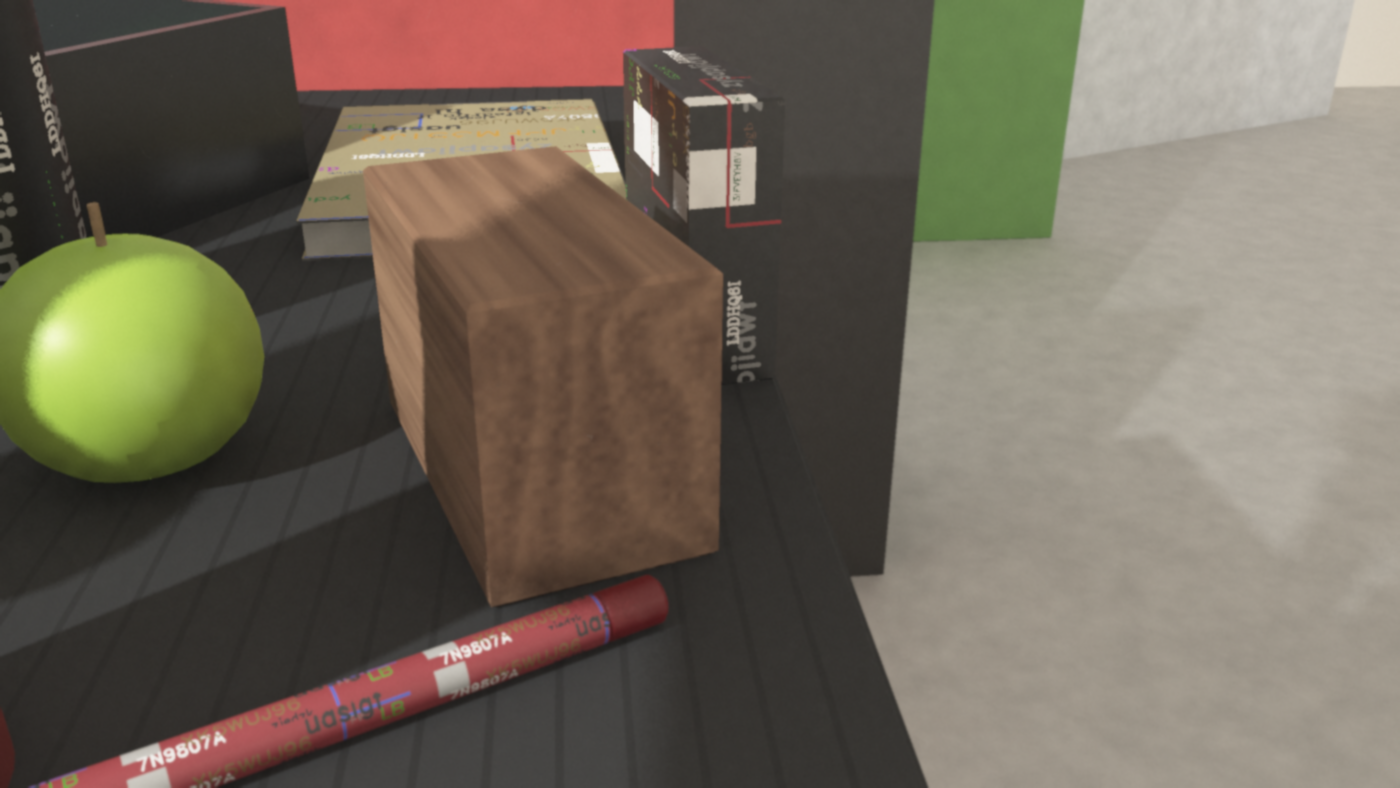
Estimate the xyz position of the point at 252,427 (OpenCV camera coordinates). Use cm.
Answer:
(-12.3, 0.9, 33.3)

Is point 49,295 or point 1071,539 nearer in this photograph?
point 49,295

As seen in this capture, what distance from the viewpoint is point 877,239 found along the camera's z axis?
5.320ft

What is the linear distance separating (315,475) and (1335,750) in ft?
5.183

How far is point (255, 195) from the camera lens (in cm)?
51.9

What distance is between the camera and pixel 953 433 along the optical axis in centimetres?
229.0

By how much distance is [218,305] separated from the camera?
0.959 ft

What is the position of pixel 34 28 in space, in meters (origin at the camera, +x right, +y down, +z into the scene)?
(-0.185, -0.102, 0.337)

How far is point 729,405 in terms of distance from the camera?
34.7cm

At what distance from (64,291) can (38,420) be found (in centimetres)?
3.0

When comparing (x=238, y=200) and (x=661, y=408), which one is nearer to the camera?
(x=661, y=408)

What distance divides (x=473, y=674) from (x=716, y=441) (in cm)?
7.2

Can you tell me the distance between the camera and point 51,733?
0.225 metres

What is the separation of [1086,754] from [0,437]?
1.443 metres

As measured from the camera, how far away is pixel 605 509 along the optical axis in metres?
0.260

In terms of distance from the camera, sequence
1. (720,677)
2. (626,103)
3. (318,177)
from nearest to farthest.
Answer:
(720,677)
(626,103)
(318,177)

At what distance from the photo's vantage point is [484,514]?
0.815ft
